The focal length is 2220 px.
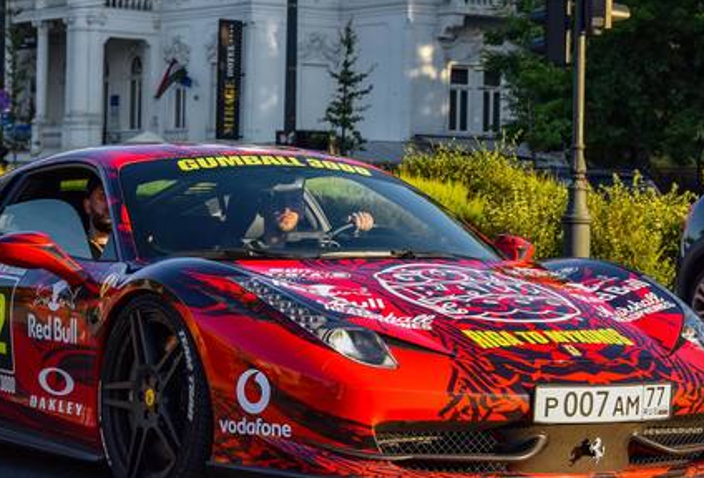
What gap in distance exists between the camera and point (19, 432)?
8.60 meters

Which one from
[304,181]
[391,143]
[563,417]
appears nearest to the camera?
[563,417]

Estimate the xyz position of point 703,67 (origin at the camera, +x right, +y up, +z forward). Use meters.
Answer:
(8.36, 4.09, 52.80)

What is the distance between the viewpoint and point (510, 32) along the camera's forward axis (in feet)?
182

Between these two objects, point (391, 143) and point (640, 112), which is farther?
point (391, 143)

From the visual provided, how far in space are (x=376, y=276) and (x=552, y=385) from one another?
0.95 metres

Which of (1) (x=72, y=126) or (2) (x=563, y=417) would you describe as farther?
(1) (x=72, y=126)

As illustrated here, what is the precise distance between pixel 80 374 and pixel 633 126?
45.7 m

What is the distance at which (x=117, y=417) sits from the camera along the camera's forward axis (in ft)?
26.1

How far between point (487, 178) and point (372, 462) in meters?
18.1

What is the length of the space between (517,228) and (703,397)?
49.4 feet

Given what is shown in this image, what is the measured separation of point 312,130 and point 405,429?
186 ft

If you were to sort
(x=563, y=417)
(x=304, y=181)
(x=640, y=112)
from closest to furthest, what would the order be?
(x=563, y=417), (x=304, y=181), (x=640, y=112)

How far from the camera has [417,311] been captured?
7.56 meters

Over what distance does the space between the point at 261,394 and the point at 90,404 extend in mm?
1033

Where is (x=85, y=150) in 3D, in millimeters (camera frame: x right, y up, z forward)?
(-1098, 366, 9112)

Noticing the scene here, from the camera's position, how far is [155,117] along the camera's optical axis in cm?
6991

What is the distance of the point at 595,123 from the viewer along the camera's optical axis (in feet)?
175

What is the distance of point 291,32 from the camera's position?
50.5 meters

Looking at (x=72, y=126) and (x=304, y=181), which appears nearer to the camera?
(x=304, y=181)

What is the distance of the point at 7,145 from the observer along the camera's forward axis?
67803 millimetres

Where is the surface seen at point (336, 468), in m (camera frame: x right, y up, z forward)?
(-0.05, -0.74, 7.13)

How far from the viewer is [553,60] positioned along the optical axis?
19.3 meters
